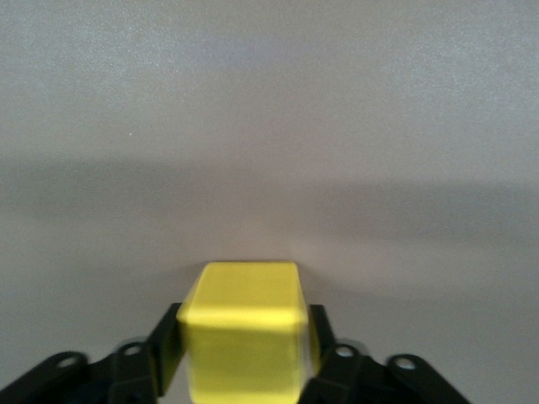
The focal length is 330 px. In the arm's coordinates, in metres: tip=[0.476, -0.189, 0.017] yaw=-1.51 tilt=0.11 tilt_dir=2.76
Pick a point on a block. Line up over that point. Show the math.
Block: at (242, 317)
Going straight down, the gripper lands at: (250, 321)
Offset right in the image ≈ 0.000 m
Offset up in the image ≈ 0.021 m
Image right, in the arm's axes = (cos(yaw), sin(yaw)) = (cos(-1.51), sin(-1.51)) = (0.061, -0.998)
Image up, in the arm's axes = (-sin(yaw), cos(yaw)) = (0.998, 0.061)
Move = offset right × image right + offset up × image up = 0.000 × (0.061, -0.998) + 0.021 × (0.998, 0.061) = (0.021, 0.001) m
Target = tip + move = (0.476, -0.189) + (0.021, 0.001) = (0.497, -0.188) m
Length of the move = √(0.021² + 0.001²) = 0.021 m
Already lined up (within 0.02 m)? 0.021 ≥ 0.02, so no
